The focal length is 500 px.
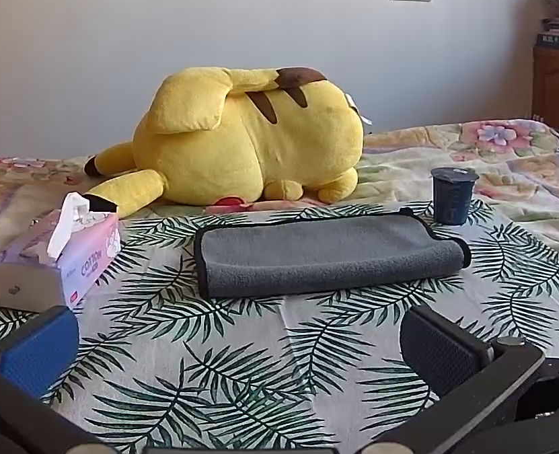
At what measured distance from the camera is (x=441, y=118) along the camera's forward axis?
1776 millimetres

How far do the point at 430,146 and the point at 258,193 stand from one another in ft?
1.502

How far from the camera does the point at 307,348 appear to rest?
38.5 centimetres

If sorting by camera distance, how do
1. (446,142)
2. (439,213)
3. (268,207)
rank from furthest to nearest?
(446,142), (268,207), (439,213)

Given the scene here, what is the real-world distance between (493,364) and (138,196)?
0.635 metres

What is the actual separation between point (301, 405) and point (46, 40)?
160.3cm

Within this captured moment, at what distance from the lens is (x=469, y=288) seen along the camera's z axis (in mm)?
469

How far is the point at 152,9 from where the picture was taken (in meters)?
1.507

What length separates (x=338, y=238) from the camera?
1.873 feet

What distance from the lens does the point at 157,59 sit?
157.3 centimetres

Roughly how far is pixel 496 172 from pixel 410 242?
43.4 cm

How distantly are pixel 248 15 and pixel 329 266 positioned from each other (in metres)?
1.320

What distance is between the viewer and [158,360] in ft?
1.203

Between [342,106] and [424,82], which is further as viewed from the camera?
[424,82]

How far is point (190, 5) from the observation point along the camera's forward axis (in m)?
1.519

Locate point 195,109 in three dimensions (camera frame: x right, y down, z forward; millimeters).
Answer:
(-119, -166, 691)

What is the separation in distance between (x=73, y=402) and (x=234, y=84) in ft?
1.825

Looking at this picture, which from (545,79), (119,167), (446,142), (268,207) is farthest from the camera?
(545,79)

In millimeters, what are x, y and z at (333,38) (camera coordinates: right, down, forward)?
(191, -642, 1623)

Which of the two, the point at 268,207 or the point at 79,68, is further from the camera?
the point at 79,68

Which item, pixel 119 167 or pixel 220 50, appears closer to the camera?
pixel 119 167

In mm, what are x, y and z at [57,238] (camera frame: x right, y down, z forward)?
(-200, 12, 423)

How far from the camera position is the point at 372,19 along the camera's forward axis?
1613 millimetres
